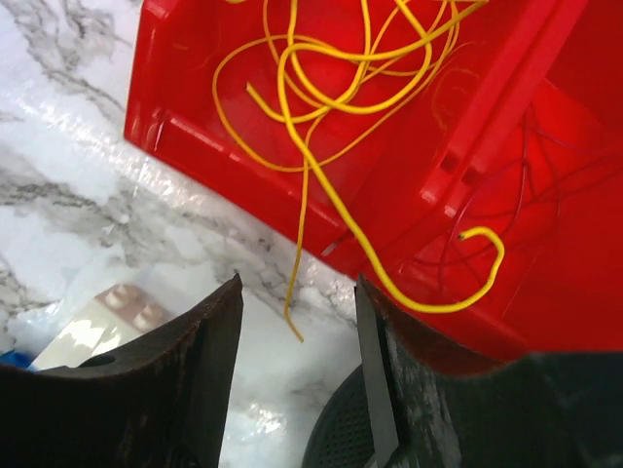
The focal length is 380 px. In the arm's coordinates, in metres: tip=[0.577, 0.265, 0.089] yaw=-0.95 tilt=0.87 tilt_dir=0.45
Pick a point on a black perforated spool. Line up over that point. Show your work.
Black perforated spool: at (341, 441)
Spot straight below the gripper: (280, 269)
Offset right in the picture ≈ 0.030 m
Offset up in the picture ≈ -0.094 m
Picture right, in the arm's axes = (cos(yaw), sin(yaw)) = (cos(-0.95), sin(-0.95)) = (0.582, -0.813)
Picture up, in the arm's axes = (-sin(yaw), cos(yaw)) = (0.813, 0.582)
Move = offset right × picture right + offset up × picture up = 0.030 × (0.582, -0.813) + (-0.094) × (0.813, 0.582) = (-0.059, -0.079) m
New position = tip + move = (0.577, 0.265) + (-0.059, -0.079) = (0.518, 0.186) m
Distance to move = √((-0.059)² + (-0.079)²) = 0.099 m
Lined up to begin with (within 0.02 m)? 0.099 ≥ 0.02, so no
